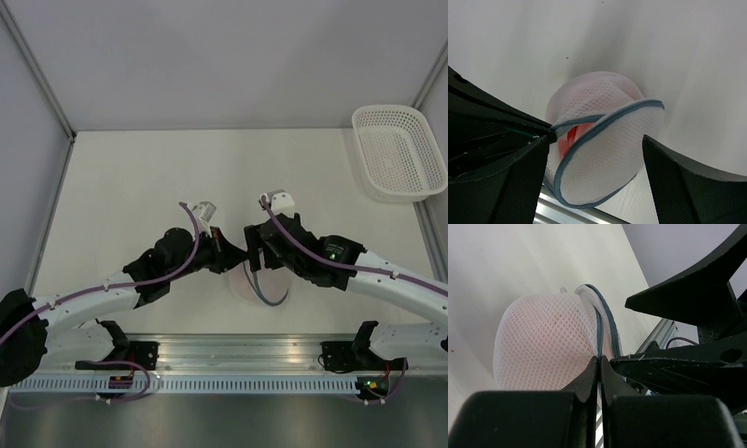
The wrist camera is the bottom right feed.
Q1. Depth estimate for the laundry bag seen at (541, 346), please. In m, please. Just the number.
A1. 0.15

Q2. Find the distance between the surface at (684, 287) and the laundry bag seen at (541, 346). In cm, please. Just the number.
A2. 13

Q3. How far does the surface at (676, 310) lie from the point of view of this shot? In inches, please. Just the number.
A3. 7

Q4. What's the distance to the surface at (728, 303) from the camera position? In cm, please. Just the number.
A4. 15

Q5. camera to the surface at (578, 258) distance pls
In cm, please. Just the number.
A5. 40

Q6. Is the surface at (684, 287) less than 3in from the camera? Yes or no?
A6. no

